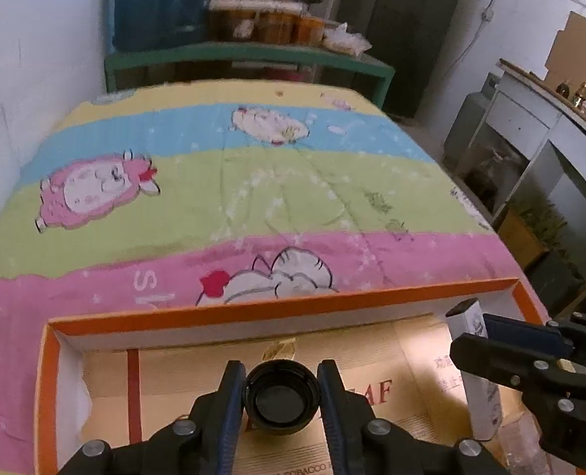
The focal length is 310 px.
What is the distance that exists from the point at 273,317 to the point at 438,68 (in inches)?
91.79

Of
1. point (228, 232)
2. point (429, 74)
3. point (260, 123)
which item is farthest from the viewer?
point (429, 74)

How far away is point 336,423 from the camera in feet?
0.248

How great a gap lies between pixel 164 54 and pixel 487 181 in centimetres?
138.7

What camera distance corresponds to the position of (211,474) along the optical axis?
0.055 metres

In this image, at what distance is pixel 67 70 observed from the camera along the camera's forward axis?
0.348m

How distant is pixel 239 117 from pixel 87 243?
23.3cm

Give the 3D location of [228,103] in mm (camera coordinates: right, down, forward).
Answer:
(-83, -182, 374)

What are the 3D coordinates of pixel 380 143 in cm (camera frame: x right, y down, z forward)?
(11.0, -12.2, 36.5)

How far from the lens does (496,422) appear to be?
0.117m

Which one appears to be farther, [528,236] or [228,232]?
[528,236]

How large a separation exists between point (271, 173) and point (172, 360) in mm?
179

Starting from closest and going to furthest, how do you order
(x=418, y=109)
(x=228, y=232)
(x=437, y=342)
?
(x=437, y=342), (x=228, y=232), (x=418, y=109)

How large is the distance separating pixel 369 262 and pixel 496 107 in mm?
1325

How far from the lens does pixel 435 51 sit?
1.641 m

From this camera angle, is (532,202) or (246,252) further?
(532,202)

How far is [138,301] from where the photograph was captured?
154 mm

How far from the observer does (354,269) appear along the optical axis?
0.200 meters

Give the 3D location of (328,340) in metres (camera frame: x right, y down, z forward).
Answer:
(0.019, 0.055, 0.157)

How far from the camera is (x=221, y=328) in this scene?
13.6cm

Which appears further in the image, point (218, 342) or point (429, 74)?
point (429, 74)

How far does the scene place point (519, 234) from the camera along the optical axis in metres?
0.993

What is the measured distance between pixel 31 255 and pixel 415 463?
0.248m
